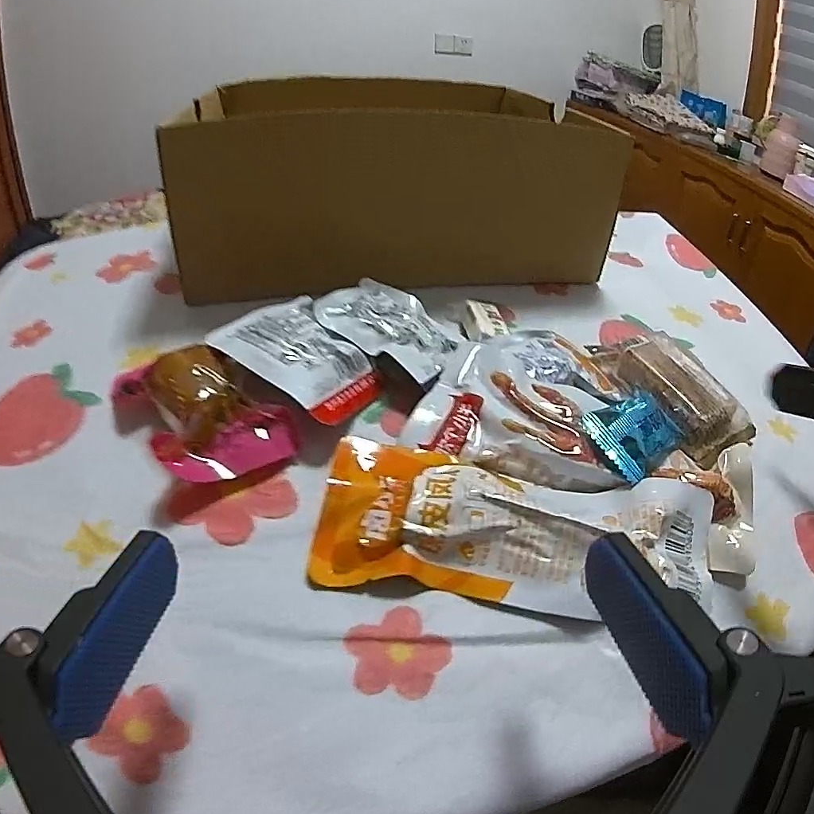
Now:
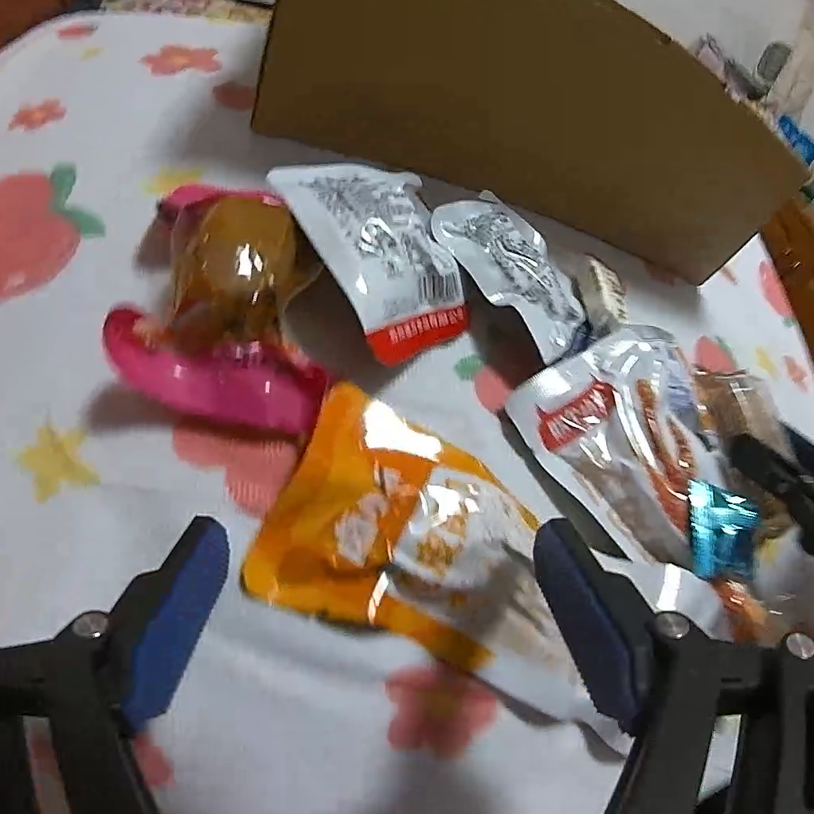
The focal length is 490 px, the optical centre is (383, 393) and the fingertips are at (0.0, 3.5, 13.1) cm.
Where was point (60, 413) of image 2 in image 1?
[98, 512]
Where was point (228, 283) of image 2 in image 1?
[201, 396]
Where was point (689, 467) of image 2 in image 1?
[572, 411]
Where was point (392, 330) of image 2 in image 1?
[326, 403]
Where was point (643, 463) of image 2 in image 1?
[526, 433]
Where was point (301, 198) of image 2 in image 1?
[232, 345]
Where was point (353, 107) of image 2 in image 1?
[250, 264]
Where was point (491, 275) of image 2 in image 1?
[366, 335]
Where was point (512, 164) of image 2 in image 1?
[392, 256]
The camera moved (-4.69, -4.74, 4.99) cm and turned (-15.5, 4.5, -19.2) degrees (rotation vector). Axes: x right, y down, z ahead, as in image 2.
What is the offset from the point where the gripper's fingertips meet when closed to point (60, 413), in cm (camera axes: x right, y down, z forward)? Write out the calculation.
Same point in image 1: (98, 512)
Lens distortion: large, but it has little effect on this depth
Corrected for the turn = (98, 512) rotated by (15.5, -4.5, 19.2) degrees = (43, 271)
Disparity in y = 271 − 413 = -142 px
Pixels from centre = 271 − 393 = -122 px
Depth = (focal length × move down − pixels from centre × move ahead) ÷ disparity = (490 × (-4.74) − (-122) × 4.99) ÷ (-142) = (-2322.6 − (-608.78)) ÷ (-142) = -1713.82 ÷ (-142) = 12.1 cm
Right of the camera ≈ -9.5 cm
Down from the camera ≈ 0.6 cm
Offset = (right, down, depth) − fingertips = (-9.5, 0.6, 12.1) − (0.0, 3.5, 13.1) = (-9.5, -2.9, -1.0) cm
Between the fingers? no
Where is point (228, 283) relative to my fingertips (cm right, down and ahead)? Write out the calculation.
Same point in image 1: (201, 396)
Lens distortion: small
Corrected for the turn = (201, 396) rotated by (15.5, -4.5, 19.2) degrees = (178, 187)
Disparity in y = 187 − 283 = -96 px
Pixels from centre = 187 − 393 = -206 px
Depth = (focal length × move down − pixels from centre × move ahead) ÷ disparity = (490 × (-4.74) − (-206) × 4.99) ÷ (-96) = (-2322.6 − (-1027.94)) ÷ (-96) = -1294.66 ÷ (-96) = 13.5 cm
Right of the camera ≈ -4.5 cm
Down from the camera ≈ -3.2 cm
Offset = (right, down, depth) − fingertips = (-4.5, -3.2, 13.5) − (0.0, 3.5, 13.1) = (-4.5, -6.7, 0.4) cm
Between the fingers? no
